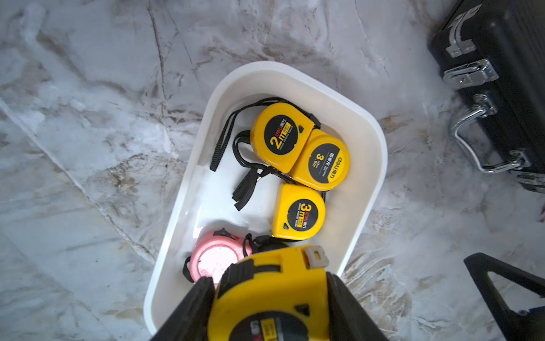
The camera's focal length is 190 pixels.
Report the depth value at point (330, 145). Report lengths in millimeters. 199 millimeters.
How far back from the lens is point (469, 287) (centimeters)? Somewhere near 33.7 centimeters.
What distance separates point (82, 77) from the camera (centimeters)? I'd say 16.8 centimeters.
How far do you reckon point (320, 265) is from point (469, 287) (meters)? 0.446 meters or so.
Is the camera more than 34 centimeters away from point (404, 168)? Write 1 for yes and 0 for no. 0
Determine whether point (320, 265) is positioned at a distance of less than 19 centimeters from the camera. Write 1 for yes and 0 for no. 1
